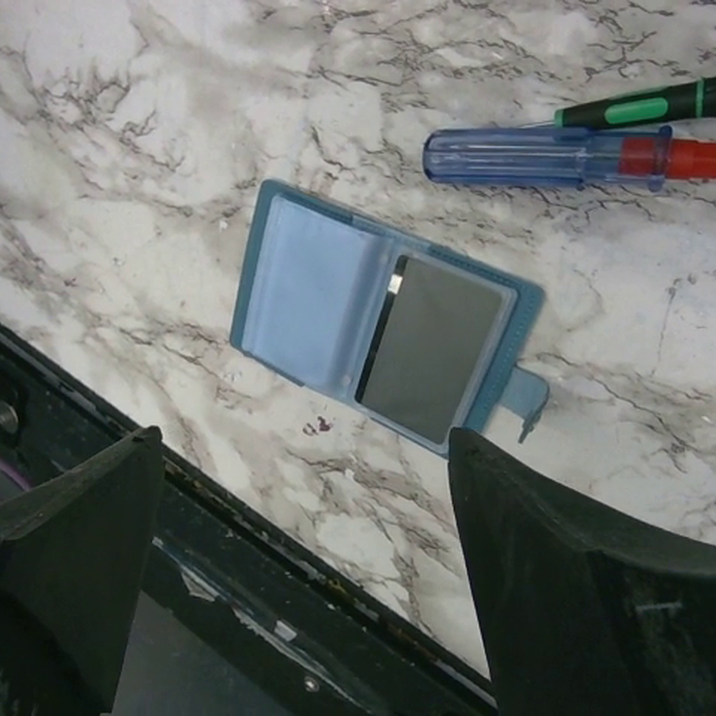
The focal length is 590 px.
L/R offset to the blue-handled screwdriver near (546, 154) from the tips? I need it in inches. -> 3.7 inches right
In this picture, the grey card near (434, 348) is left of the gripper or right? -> right
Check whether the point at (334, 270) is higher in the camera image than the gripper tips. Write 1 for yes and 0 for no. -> 1
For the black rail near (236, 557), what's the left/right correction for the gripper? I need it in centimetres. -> 6.1 centimetres left
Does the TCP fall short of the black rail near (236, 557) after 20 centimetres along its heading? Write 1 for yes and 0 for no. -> 0
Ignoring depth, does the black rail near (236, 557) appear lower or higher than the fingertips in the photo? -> lower
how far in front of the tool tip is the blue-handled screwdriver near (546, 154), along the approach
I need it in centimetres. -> 13.2 centimetres
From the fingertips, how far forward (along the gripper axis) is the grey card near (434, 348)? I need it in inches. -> 4.3 inches
